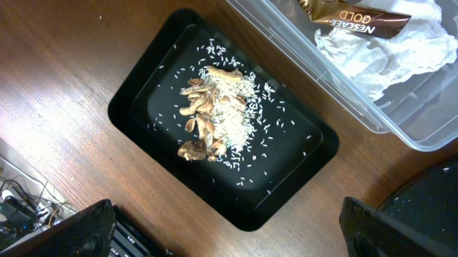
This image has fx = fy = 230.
In this image, is the shallow black tray at pixel (147, 98) less than 500 millimeters from the tips of the fingers? yes
The white tissue at pixel (379, 61) within 150 millimeters of the fingers' ends? no
